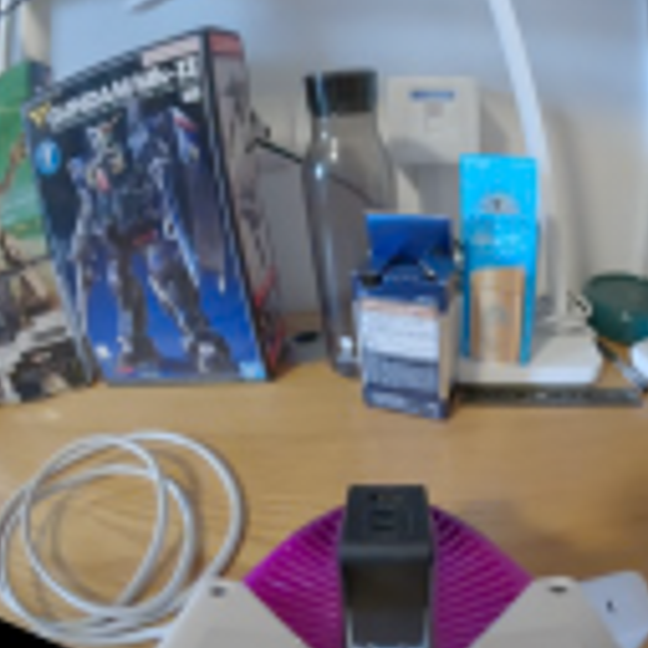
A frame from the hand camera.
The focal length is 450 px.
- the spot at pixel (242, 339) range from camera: 15.0 inches
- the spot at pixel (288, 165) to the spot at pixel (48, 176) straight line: 9.8 inches
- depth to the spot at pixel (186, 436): 13.8 inches
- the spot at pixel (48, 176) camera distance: 12.5 inches
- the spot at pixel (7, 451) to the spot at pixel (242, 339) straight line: 11.1 inches
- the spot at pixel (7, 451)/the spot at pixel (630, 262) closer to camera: The spot at pixel (7, 451)
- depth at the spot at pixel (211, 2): 15.5 inches
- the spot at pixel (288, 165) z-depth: 17.9 inches
